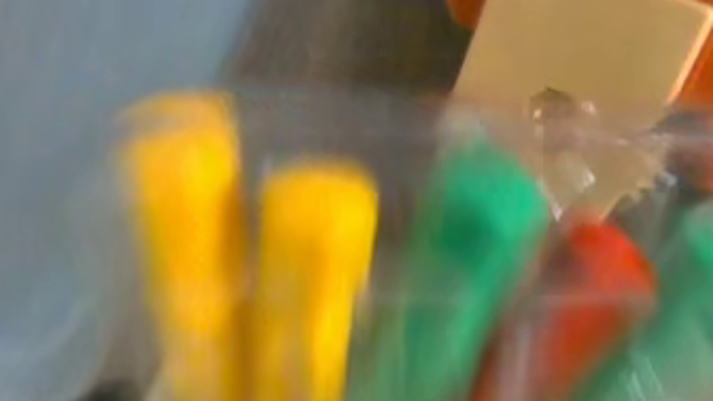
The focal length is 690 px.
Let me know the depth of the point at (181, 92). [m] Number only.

0.146

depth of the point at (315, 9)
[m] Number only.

0.138

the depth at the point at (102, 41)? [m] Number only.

0.145

